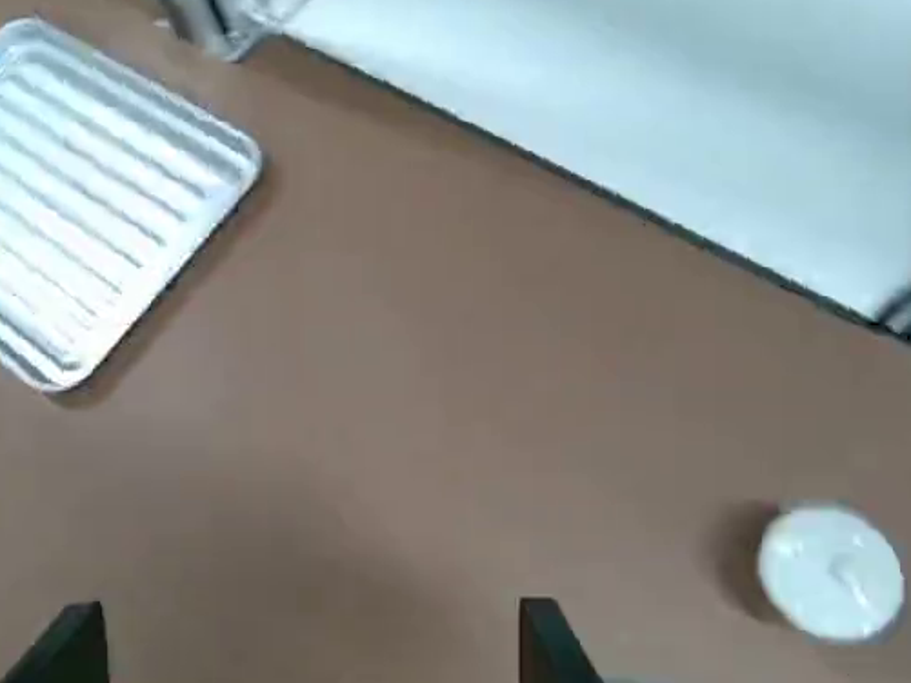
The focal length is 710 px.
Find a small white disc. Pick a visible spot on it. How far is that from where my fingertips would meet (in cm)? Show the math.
Where the fingertips would meet: pixel (318, 603), depth ~ 15.6 cm
Small white disc: pixel (830, 569), depth ~ 27.9 cm
Ahead = object depth - fingertip depth = 27.9 - 15.6 = 12.3 cm
Right of the fingertips ~ 19.8 cm
Down from the fingertips ~ 3.0 cm
Straight-line distance = sqrt(ahead**2 + right**2 + down**2) = sqrt(12.3**2 + 19.8**2 + 3.0**2) = 23.5 cm
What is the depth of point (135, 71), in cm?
48.8
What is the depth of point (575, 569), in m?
0.329
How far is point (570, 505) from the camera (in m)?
0.340
